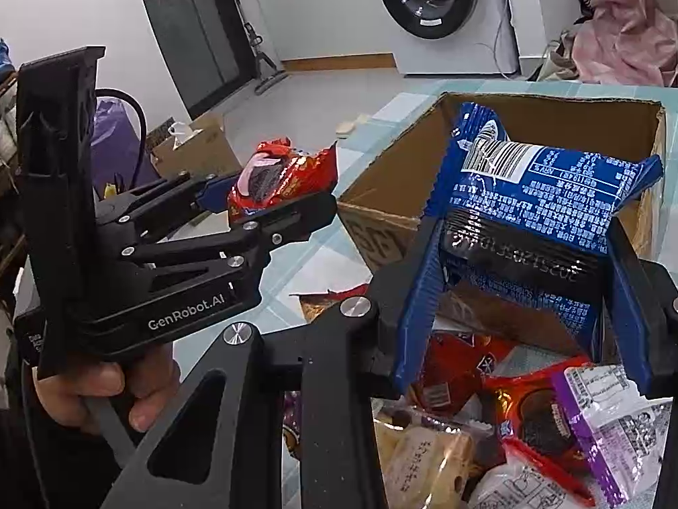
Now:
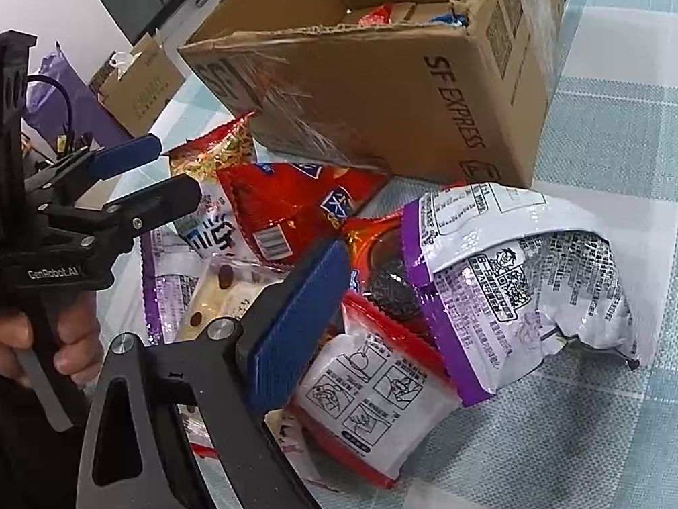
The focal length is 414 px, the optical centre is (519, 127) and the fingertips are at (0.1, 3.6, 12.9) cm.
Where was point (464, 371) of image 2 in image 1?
[609, 487]
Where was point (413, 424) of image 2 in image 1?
out of view
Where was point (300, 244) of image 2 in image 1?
[456, 396]
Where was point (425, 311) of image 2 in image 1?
[583, 451]
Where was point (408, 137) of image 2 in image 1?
[545, 318]
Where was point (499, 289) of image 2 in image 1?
[639, 437]
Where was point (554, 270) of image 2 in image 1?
[665, 423]
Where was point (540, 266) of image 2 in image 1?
[662, 421]
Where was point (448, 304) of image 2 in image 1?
[601, 446]
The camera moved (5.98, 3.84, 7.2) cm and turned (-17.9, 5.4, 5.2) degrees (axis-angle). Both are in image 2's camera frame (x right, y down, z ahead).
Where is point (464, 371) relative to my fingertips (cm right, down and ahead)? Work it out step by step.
Match in image 1: (609, 487)
Lens distortion: too large to triangulate
Depth by eye ≈ 11.5 cm
Right of the camera ≈ -1.8 cm
Down from the camera ≈ 7.8 cm
Offset = (right, down, depth) − fingertips = (-1.8, 7.8, 11.5) − (0.1, 3.6, 12.9) = (-1.9, 4.2, -1.4) cm
If I closed now, would that point be between the fingertips? no
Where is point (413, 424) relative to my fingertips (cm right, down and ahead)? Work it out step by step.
Match in image 1: out of view, so can't triangulate
Depth by eye ≈ 12.9 cm
Right of the camera ≈ -4.2 cm
Down from the camera ≈ 11.8 cm
Offset = (right, down, depth) − fingertips = (-4.2, 11.8, 12.9) − (0.1, 3.6, 12.9) = (-4.3, 8.2, 0.0) cm
If I closed now, would that point be between the fingertips? no
